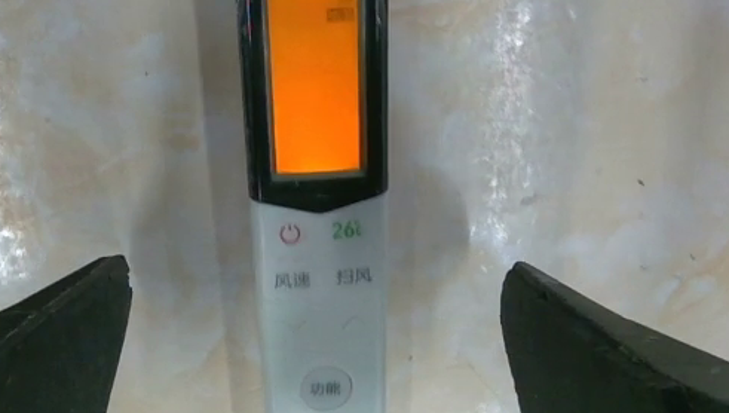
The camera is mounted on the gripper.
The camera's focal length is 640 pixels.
1. the camera and the spot at 596,228 more than 37 centimeters apart? Return JSON.
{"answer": false}
2. the camera and the spot at 134,127 more than 30 centimeters apart? Return JSON.
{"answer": false}
3. the camera and the spot at 425,339 more than 40 centimeters apart? Return JSON.
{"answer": false}
